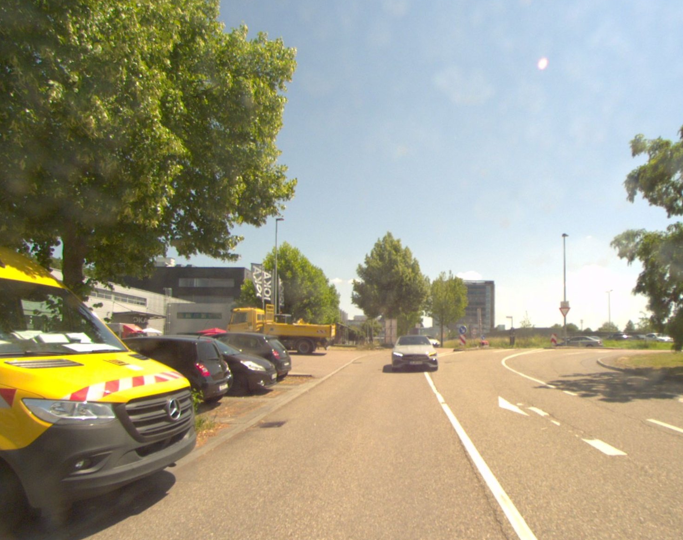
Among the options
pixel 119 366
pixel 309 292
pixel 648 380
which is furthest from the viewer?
pixel 309 292

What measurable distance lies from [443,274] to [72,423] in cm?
5259

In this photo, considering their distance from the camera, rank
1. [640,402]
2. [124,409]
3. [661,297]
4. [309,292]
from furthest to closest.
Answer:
1. [309,292]
2. [661,297]
3. [640,402]
4. [124,409]

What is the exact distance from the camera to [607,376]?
1371cm

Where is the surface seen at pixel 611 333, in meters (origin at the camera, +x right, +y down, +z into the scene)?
(49.83, 11.10, 70.97)

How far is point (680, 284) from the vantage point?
11000mm

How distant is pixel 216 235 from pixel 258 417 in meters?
3.77

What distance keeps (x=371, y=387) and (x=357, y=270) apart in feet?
88.8

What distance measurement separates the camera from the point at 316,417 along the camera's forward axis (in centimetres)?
857

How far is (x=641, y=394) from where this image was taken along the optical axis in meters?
9.73

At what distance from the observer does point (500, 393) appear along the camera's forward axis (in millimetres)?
10837

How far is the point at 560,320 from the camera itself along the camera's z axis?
1111 inches

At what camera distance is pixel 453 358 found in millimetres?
23807

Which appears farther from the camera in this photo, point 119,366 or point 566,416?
point 566,416

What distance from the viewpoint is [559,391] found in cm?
1088

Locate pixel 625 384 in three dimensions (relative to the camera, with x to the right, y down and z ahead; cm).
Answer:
(883, 345, 1163)

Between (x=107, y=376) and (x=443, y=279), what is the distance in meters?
52.1

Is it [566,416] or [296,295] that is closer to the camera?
[566,416]

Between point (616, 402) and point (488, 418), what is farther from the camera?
point (616, 402)

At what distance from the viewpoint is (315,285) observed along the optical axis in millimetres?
46779

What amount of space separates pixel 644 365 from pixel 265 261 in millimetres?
38113

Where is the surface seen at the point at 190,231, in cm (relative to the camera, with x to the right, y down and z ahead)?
(-239, -56, 765)

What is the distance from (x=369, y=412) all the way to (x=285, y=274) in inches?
1508
